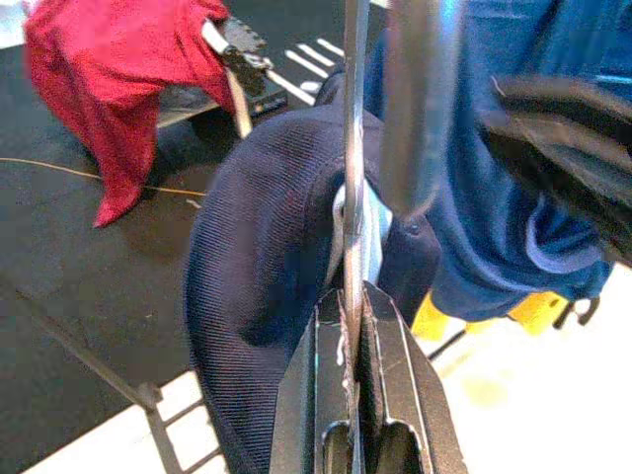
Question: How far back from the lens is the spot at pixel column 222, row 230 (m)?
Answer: It's about 0.122 m away.

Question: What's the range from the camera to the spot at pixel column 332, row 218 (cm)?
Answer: The spot at pixel column 332, row 218 sits about 10.4 cm away.

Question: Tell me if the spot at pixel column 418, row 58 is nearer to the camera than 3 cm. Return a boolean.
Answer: false

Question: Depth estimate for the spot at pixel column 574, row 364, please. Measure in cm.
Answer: 92.5 cm, roughly.

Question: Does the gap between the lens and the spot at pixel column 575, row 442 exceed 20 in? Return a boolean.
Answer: true

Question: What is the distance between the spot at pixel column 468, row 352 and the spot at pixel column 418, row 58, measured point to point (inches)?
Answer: That's roughly 39.8 in.

